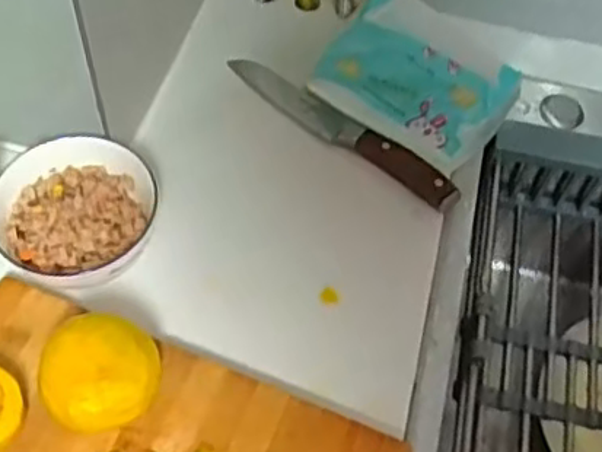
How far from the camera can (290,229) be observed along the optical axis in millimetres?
625

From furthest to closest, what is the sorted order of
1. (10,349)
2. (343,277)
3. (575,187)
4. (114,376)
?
(575,187) > (343,277) > (10,349) > (114,376)

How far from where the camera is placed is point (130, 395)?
48.9 cm

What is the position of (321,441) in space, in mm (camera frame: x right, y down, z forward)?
(13, 138, 522)

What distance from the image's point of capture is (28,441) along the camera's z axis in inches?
20.33

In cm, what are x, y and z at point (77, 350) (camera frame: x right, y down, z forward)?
(-13.4, 7.5, 48.9)

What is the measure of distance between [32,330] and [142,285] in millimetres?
84

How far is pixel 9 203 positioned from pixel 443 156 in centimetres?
32.6

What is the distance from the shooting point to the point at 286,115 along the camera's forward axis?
0.68 meters

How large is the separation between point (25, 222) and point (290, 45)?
284 mm

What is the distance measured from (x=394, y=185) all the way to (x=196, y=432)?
245 millimetres

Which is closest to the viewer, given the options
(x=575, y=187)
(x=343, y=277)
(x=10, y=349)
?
(x=10, y=349)

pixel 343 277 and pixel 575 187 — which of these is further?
pixel 575 187

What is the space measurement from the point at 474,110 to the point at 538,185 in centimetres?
15.1

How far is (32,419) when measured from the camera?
1.716 ft

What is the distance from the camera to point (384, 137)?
2.133 ft

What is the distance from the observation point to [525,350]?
66.7cm

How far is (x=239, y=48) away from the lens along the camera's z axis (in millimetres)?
715

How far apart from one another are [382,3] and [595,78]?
246 millimetres

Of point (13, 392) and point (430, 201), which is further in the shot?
point (430, 201)

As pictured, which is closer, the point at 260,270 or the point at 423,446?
the point at 423,446

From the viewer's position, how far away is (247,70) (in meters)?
0.70

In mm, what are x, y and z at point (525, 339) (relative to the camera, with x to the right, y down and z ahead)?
(186, 94, 672)
